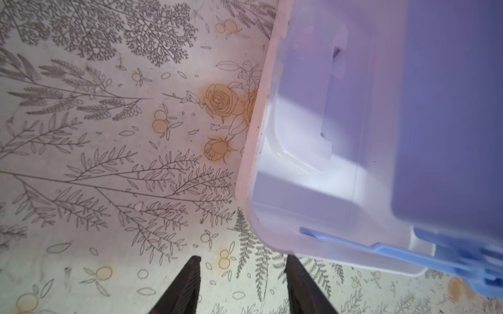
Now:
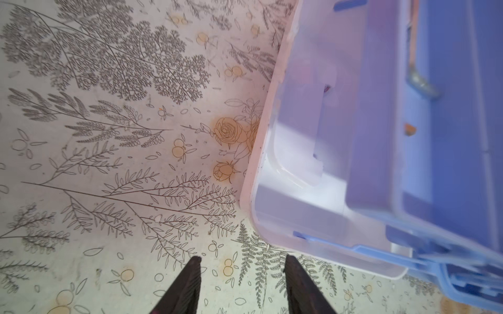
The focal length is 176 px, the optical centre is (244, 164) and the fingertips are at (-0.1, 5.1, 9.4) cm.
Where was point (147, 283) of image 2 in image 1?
[129, 281]
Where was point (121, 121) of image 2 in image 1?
[84, 87]
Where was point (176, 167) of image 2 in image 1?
[158, 144]
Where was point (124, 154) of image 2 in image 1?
[91, 129]
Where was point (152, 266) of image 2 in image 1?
[133, 261]
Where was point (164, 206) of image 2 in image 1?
[145, 191]
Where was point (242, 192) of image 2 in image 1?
[240, 175]
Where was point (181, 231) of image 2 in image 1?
[167, 221]
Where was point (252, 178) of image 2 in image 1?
[250, 166]
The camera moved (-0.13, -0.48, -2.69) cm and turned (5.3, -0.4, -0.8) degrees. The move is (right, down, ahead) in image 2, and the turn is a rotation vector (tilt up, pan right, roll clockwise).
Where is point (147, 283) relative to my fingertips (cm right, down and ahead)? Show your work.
In image 1: (129, 281)
Lens distortion: small
Without the rotation = (129, 281) rotated by (-5.3, 0.4, 0.8) degrees = (121, 304)
Shift in x = 121 - 147 = -26 px
Pixels from centre = 121 - 244 = -123 px
Depth = (focal length * move right - pixels from centre * move ahead) / shift = (176 * (-0.13) - (-123) * (-2.69)) / (-26) = (-22.88 - 330.87) / (-26) = -353.75 / (-26) = 13.6 cm
Right of the camera: about -7.5 cm
Down from the camera: about 8.6 cm
From the fingertips = (right, down, depth) - fingertips = (-7.5, 8.6, 13.6) - (-0.1, 5.1, 9.4) = (-7.4, 3.5, 4.2) cm
Between the fingers? no
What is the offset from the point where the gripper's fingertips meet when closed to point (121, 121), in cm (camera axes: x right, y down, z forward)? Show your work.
In image 1: (84, 87)
Lens distortion: small
Without the rotation = (84, 87) rotated by (-5.3, 0.4, 0.8) degrees = (93, 104)
Shift in x = 93 - 121 = -28 px
Pixels from centre = 93 - 244 = -151 px
Depth = (focal length * move right - pixels from centre * move ahead) / shift = (176 * (-0.13) - (-151) * (-2.69)) / (-28) = (-22.88 - 406.19) / (-28) = -429.07 / (-28) = 15.3 cm
Right of the camera: about -10.7 cm
Down from the camera: about -3.5 cm
From the fingertips = (right, down, depth) - fingertips = (-10.7, -3.5, 15.3) - (-0.1, 5.1, 9.4) = (-10.6, -8.6, 5.9) cm
Between the fingers? no
